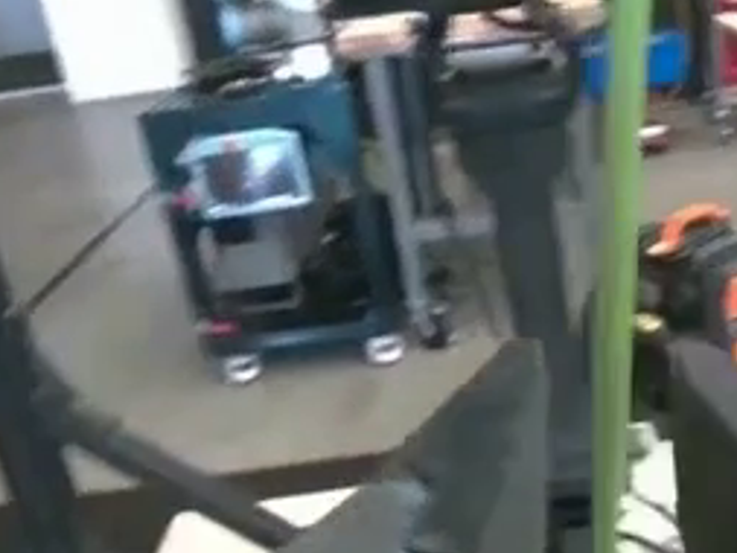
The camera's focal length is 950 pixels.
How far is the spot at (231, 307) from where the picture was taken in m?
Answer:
3.02 m
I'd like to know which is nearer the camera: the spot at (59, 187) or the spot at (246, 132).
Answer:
the spot at (246, 132)
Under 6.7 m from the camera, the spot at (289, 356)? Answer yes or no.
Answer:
yes
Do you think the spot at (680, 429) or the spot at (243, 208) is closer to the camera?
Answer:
the spot at (680, 429)
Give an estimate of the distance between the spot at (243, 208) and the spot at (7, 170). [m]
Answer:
2.80 m
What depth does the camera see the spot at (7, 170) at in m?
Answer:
5.10 m
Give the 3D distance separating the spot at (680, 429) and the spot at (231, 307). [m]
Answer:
2.96 m
